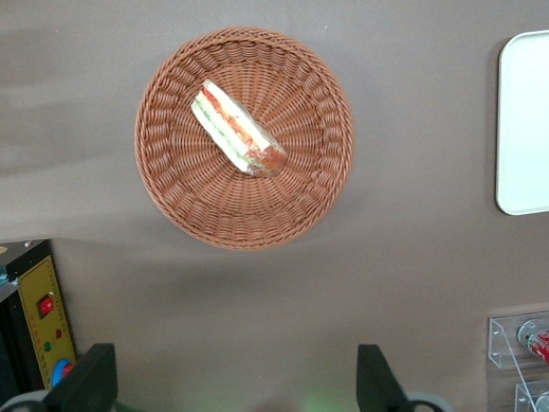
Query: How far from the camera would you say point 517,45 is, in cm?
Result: 59.3
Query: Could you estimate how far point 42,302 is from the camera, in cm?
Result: 57.1
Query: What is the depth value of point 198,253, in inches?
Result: 25.2
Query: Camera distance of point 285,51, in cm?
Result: 53.3
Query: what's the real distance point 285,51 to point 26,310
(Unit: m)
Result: 0.479
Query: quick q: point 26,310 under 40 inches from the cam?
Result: yes
